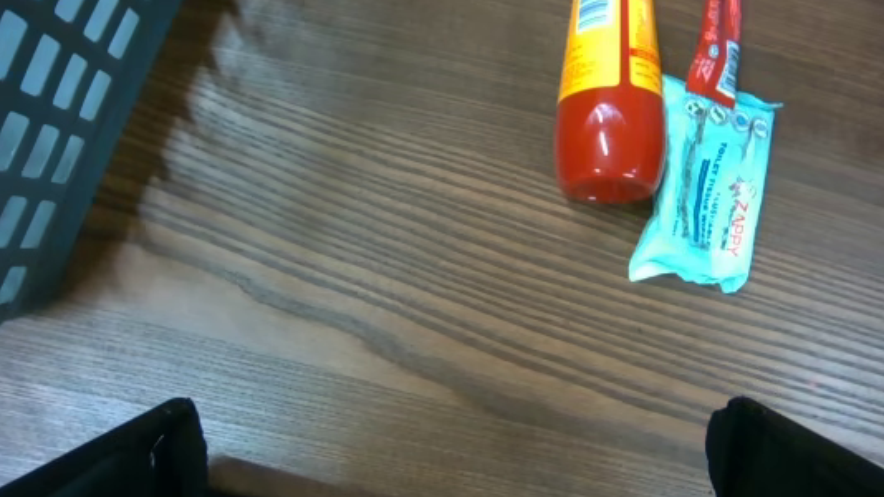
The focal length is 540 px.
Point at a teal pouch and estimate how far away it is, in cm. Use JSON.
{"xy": [697, 239], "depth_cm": 30.8}
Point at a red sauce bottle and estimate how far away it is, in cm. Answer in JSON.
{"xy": [613, 115], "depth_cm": 28.2}
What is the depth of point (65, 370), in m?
0.322
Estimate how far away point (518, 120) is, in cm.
33.9
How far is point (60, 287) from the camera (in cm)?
32.4
